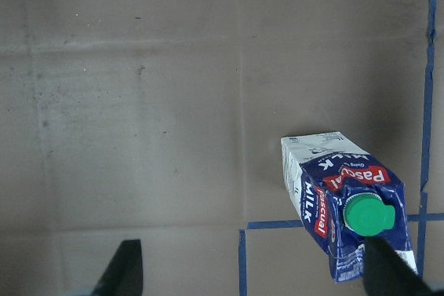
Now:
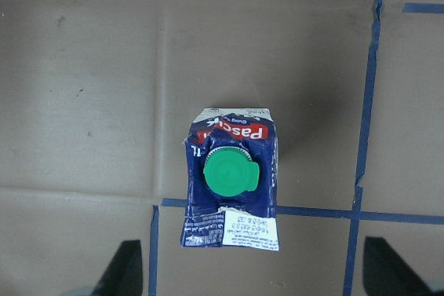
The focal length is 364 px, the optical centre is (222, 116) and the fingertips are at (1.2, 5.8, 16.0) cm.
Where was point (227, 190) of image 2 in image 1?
[369, 231]
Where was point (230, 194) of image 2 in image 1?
[372, 234]
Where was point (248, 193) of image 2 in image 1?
[382, 230]
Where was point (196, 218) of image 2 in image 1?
[345, 258]
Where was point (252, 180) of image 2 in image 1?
[389, 221]
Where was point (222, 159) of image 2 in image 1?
[362, 206]
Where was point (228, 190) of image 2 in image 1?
[370, 231]
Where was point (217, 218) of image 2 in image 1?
[357, 253]
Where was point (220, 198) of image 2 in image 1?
[359, 237]
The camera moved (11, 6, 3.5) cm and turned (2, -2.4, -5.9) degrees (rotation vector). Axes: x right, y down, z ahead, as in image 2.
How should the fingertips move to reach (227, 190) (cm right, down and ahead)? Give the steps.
Same point in image 1: (369, 231)
Lens distortion: small
With the camera's turn undone = (369, 231) rotated by (-2, 2.4, 5.9) degrees = (375, 263)
Disparity in x = 375 - 227 = 148 px
Pixels from centre = 375 - 222 = 153 px
Depth = (focal length × move right - pixels from centre × move ahead) / disparity = (364 × 11 - 153 × 3.5) / 148 = (4004 - 535.5) / 148 = 3468.5 / 148 = 23.4 cm
Right of the camera = (x - centre x) × depth / focal length = (227 - 222) × 23.4 / 364 = 0.3 cm
Down from the camera = (y - centre y) × depth / focal length = (190 - 116) × 23.4 / 364 = 4.8 cm
From the fingertips = (right, down, depth) - fingertips = (0.3, 4.8, 23.4) - (1.2, 5.8, 16.0) = (-0.9, -1.0, 7.4) cm
Between the fingers? no
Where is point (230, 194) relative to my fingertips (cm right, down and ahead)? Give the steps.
Same point in image 1: (372, 234)
Lens distortion: small
With the camera's turn undone = (372, 234) rotated by (-2, 2.4, 5.9) degrees = (378, 267)
Disparity in x = 378 - 230 = 148 px
Pixels from centre = 378 - 222 = 156 px
Depth = (focal length × move right - pixels from centre × move ahead) / disparity = (364 × 11 - 156 × 3.5) / 148 = (4004 - 546) / 148 = 3458 / 148 = 23.4 cm
Right of the camera = (x - centre x) × depth / focal length = (230 - 222) × 23.4 / 364 = 0.5 cm
Down from the camera = (y - centre y) × depth / focal length = (194 - 116) × 23.4 / 364 = 5.0 cm
From the fingertips = (right, down, depth) - fingertips = (0.5, 5.0, 23.4) - (1.2, 5.8, 16.0) = (-0.7, -0.8, 7.4) cm
Between the fingers? no
